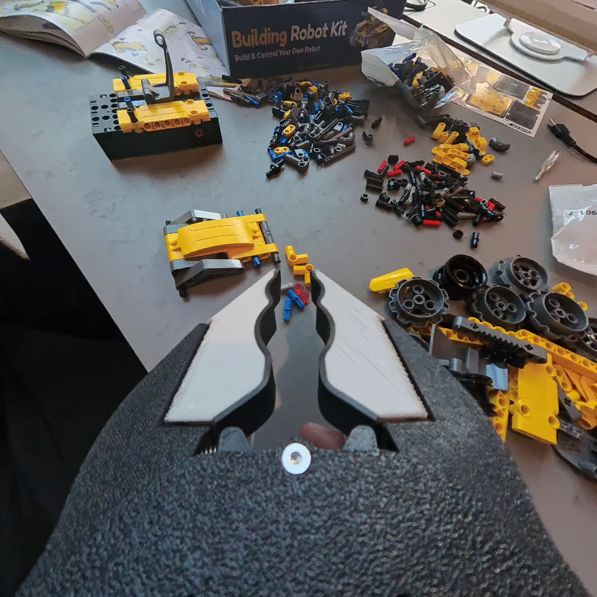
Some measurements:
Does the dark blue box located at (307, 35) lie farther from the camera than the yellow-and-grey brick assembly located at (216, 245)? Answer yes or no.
yes
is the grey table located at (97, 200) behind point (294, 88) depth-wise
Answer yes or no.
no
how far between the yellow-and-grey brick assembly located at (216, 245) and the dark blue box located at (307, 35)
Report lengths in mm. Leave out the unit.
297
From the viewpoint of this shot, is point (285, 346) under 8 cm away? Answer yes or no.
no
